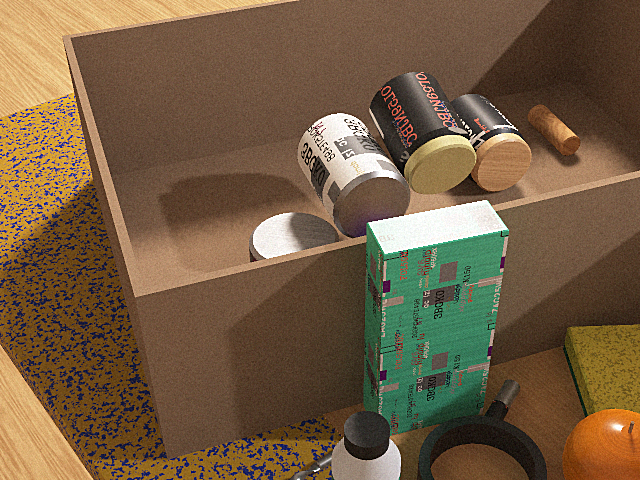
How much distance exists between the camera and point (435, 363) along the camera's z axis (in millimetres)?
664

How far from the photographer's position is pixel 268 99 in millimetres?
992

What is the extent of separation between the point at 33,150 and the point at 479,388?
603mm

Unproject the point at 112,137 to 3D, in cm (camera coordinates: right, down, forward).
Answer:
(-22.1, -10.9, 95.6)

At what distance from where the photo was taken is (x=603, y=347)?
736 millimetres

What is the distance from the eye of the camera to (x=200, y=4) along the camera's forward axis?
2.957 m

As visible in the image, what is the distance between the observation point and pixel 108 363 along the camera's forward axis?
77.1 cm

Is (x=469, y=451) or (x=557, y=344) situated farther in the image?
(x=557, y=344)

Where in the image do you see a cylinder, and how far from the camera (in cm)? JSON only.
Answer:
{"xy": [554, 130], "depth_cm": 99.8}

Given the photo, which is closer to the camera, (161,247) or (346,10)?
(161,247)

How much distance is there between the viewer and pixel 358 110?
1.042 meters

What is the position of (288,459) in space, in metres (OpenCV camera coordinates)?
(-0.024, 0.168, 0.690)

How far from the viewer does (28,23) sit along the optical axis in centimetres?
287.0

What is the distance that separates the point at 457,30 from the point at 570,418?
49.0 centimetres

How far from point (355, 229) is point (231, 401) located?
207 millimetres

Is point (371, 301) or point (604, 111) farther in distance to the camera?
point (604, 111)

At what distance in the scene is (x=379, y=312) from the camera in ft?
2.039

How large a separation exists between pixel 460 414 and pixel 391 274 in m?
0.175
